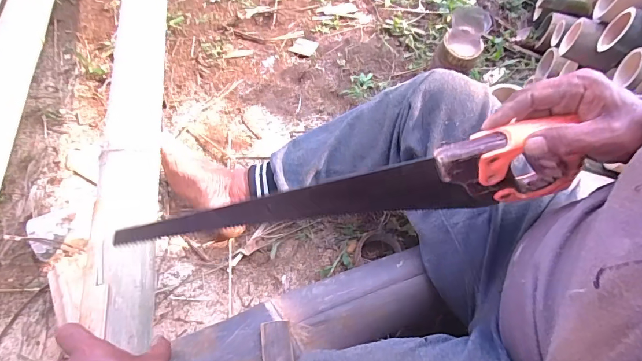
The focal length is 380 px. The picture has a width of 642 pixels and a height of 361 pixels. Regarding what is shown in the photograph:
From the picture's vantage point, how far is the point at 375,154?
0.557 meters

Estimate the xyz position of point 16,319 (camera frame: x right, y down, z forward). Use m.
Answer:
(-0.467, 0.213, 0.582)

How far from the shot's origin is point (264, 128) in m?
0.788

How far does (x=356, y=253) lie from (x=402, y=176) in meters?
0.320

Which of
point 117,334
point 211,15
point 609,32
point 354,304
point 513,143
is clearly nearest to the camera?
point 513,143

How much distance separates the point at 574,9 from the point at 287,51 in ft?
2.198

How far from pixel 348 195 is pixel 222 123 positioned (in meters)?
0.511

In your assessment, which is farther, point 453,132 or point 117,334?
point 453,132

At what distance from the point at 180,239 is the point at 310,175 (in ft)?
0.866

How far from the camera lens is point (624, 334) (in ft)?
0.568

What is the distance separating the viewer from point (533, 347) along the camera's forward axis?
267mm

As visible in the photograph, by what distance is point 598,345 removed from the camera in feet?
0.598

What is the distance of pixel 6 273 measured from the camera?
2.028 feet

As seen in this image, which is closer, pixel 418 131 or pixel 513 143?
pixel 513 143

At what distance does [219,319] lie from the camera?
59.2cm

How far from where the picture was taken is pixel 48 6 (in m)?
1.154

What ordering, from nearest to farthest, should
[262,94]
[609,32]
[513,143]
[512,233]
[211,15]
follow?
[513,143]
[512,233]
[609,32]
[262,94]
[211,15]

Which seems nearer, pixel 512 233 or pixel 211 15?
pixel 512 233

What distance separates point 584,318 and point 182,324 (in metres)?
0.542

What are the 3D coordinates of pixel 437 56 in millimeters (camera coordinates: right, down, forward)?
(239, -253, 779)

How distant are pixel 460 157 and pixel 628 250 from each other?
14.6cm

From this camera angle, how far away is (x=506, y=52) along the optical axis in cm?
90.9

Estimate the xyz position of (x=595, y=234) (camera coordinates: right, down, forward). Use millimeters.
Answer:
(176, 34, 244)
